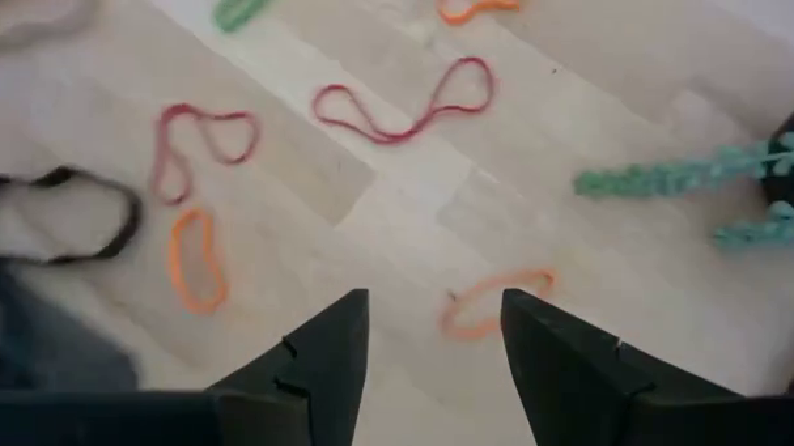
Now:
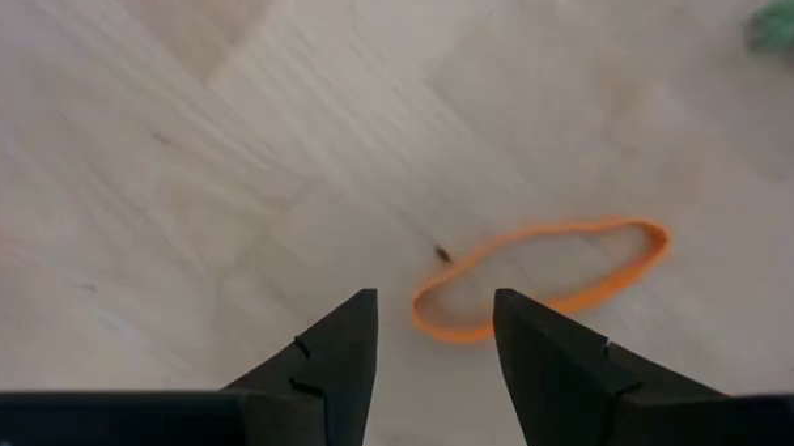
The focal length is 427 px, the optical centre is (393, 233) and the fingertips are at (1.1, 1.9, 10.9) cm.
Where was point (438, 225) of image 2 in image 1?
[445, 282]
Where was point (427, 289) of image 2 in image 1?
[447, 315]
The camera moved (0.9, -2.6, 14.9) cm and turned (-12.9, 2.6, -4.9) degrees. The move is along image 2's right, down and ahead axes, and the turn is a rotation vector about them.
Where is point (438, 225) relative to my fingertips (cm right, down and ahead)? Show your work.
Same point in image 1: (445, 282)
Lens distortion: small
Without the rotation = (445, 282) rotated by (12.9, -2.6, 4.9) degrees = (425, 189)
Disparity in y = 189 − 225 = -36 px
Pixels from centre = 189 − 233 = -44 px
Depth = (focal length × move down − pixels from centre × move ahead) / disparity = (427 × (-2.6) − (-44) × 14.9) / (-36) = (-1110.2 − (-655.6)) / (-36) = -454.6 / (-36) = 12.6 cm
Right of the camera = (x − centre x) × depth / focal length = (438 − 393) × 12.6 / 427 = 1.3 cm
Down from the camera = (y − centre y) × depth / focal length = (225 − 233) × 12.6 / 427 = -0.2 cm
From the fingertips = (right, down, depth) − fingertips = (1.3, -0.2, 12.6) − (1.1, 1.9, 10.9) = (0.2, -2.1, 1.7) cm
Between the fingers? no
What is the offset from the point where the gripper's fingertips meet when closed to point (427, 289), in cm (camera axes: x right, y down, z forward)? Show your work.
Same point in image 1: (447, 315)
Lens distortion: small
Without the rotation = (447, 315) rotated by (12.9, -2.6, 4.9) degrees = (424, 221)
Disparity in y = 221 − 289 = -68 px
Pixels from centre = 221 − 233 = -12 px
Depth = (focal length × move down − pixels from centre × move ahead) / disparity = (427 × (-2.6) − (-12) × 14.9) / (-68) = (-1110.2 − (-178.8)) / (-68) = -931.4 / (-68) = 13.7 cm
Right of the camera = (x − centre x) × depth / focal length = (427 − 393) × 13.7 / 427 = 1.1 cm
Down from the camera = (y − centre y) × depth / focal length = (289 − 233) × 13.7 / 427 = 1.8 cm
From the fingertips = (right, down, depth) − fingertips = (1.1, 1.8, 13.7) − (1.1, 1.9, 10.9) = (0.0, -0.1, 2.8) cm
Between the fingers? no
